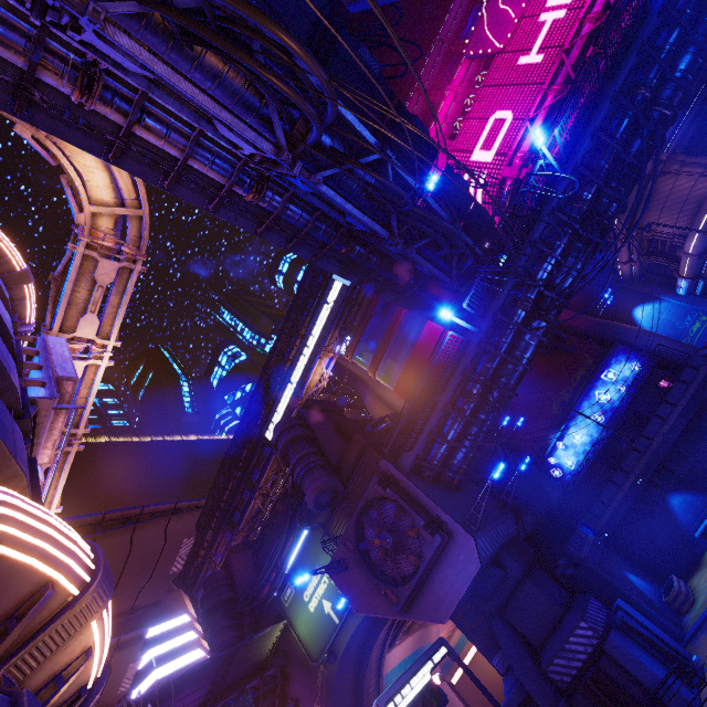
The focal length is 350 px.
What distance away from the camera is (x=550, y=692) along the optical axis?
15078 millimetres

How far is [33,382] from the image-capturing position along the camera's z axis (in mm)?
10867

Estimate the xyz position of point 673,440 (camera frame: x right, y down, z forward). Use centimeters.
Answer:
(1930, 523, 2133)

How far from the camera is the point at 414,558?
51.2ft

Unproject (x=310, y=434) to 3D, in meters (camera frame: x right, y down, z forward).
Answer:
(-3.37, 6.43, 28.00)

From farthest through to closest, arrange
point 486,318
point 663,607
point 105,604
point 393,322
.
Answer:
point 393,322
point 663,607
point 486,318
point 105,604

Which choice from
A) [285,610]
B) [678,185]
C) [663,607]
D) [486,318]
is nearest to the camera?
[486,318]

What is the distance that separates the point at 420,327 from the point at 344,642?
30.5 m

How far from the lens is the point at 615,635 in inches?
524

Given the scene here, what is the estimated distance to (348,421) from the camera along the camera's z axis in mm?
30812

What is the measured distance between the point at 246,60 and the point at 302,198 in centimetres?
855

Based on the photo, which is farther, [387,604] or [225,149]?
[387,604]

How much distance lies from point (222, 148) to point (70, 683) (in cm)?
1341

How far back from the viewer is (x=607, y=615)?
15.3 m

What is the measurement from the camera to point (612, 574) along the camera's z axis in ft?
60.8

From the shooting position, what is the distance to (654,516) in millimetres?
21359

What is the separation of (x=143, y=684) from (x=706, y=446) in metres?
61.2

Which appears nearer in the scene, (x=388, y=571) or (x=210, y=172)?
(x=210, y=172)

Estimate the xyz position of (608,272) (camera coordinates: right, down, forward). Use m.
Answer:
(25.82, -8.23, 35.84)

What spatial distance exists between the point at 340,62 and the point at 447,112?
2625cm

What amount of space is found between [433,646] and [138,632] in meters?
12.1

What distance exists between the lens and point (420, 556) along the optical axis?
15.7 metres

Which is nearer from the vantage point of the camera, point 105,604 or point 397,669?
point 105,604
